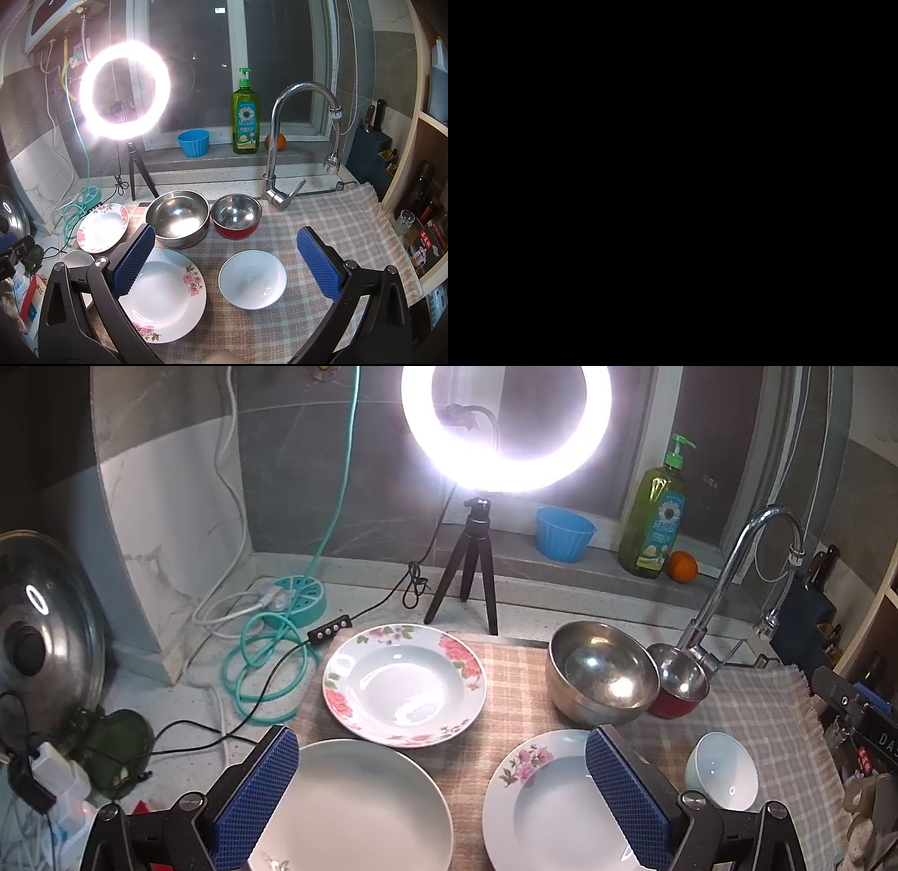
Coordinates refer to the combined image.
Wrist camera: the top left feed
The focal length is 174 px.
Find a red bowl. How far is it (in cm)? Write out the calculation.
Position in the image: (236, 216)
Edges: (211, 208), (259, 224)
Size in pixels = sqrt((259 - 211)^2 + (224 - 208)^2) = 51 px
True size: about 10.9 cm
Depth = focal length * true size / size in pixels = 174 * 10.9 / 51 = 37.2 cm
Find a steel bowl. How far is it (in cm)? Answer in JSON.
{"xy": [179, 221], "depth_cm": 38.3}
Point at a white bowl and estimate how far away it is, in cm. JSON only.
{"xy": [253, 279], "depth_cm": 27.0}
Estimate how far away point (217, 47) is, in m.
0.477
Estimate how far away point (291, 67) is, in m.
0.535
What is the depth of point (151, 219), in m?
0.344
